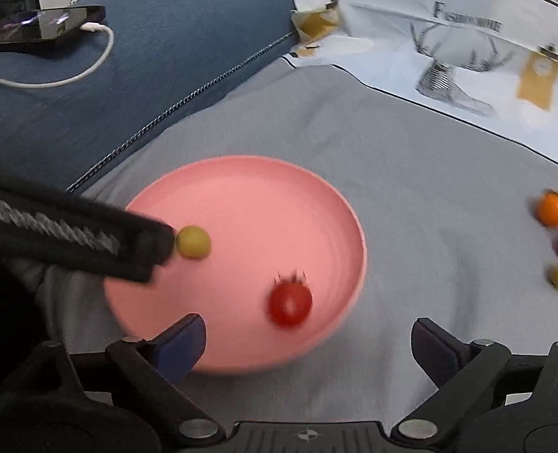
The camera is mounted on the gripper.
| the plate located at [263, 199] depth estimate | 32.7 centimeters |
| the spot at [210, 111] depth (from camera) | 40.5 centimeters |
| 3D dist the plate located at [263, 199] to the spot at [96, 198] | 15.5 centimeters |
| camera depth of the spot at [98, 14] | 27.1 centimeters |
